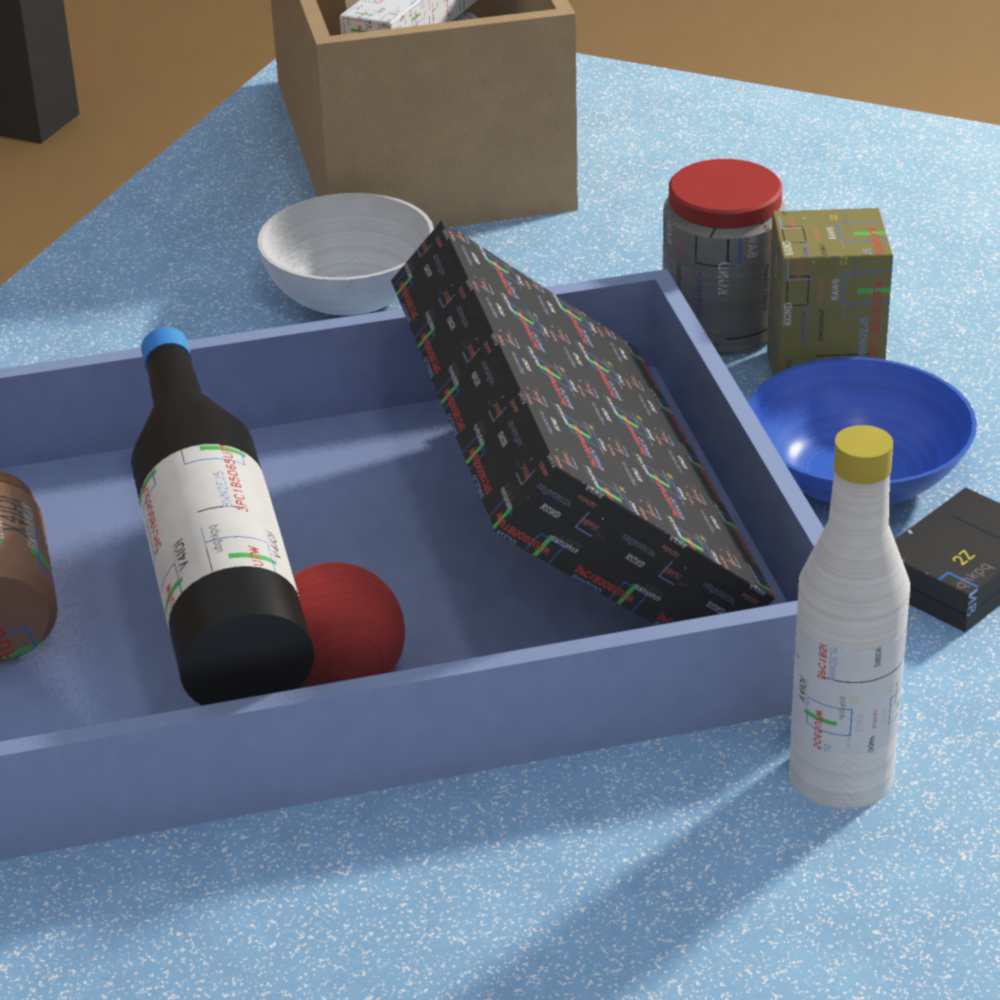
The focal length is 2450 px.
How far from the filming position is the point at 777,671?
143.2 centimetres

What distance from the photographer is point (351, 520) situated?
162.1 cm

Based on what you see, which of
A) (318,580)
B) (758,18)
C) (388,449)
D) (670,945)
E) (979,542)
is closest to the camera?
(670,945)

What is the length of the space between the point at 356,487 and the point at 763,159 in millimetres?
561

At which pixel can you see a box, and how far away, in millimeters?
(828,286), 1674 millimeters

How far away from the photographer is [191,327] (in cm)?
183.4

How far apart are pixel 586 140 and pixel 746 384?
399 mm

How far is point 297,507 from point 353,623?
0.232 m

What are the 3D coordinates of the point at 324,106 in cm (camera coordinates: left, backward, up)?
(13.4, -186.5, 30.0)

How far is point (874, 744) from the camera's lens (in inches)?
53.56

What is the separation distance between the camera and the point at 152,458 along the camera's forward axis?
145.7 cm

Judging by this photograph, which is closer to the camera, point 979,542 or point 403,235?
point 979,542

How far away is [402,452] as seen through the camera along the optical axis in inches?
66.33

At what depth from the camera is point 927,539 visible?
1540 mm

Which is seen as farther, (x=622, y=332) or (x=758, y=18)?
(x=758, y=18)

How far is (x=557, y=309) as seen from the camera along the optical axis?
1.644 metres

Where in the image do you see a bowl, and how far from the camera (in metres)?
[867, 398], 1.686 metres

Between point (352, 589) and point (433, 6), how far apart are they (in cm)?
68.2

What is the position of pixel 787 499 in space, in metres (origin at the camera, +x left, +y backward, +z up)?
(-0.177, -1.503, 0.000)
